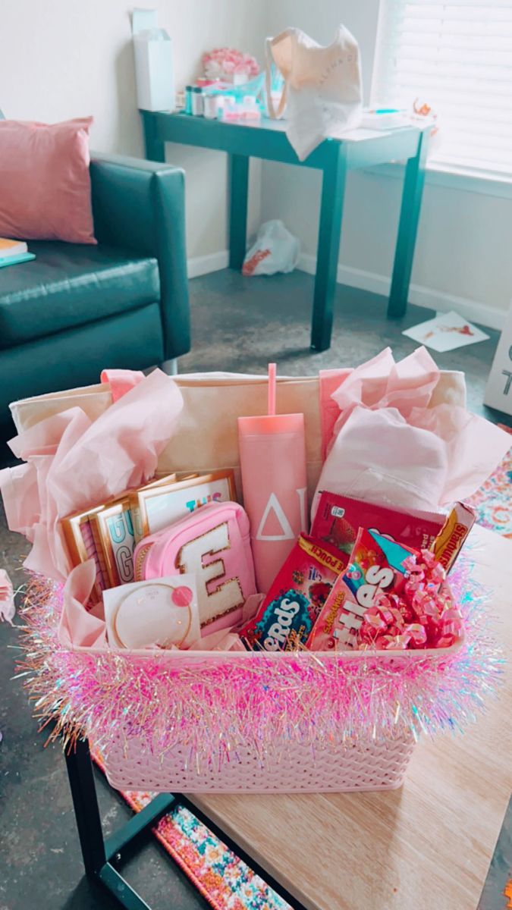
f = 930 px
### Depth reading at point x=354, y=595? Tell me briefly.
Roughly 867 millimetres.

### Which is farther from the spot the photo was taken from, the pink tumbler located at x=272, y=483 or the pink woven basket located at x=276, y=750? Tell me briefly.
The pink tumbler sits farther back.

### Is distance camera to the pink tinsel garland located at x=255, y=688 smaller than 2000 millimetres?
Yes

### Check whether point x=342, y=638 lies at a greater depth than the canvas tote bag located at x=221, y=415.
No

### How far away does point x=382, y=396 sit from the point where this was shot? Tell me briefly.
1018 millimetres from the camera.

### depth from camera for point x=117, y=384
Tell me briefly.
982 millimetres, roughly.

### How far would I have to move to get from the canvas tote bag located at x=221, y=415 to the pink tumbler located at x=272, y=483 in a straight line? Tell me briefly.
The distance is about 94 millimetres.

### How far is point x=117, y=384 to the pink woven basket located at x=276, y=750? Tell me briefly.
Roughly 406 millimetres in a straight line.

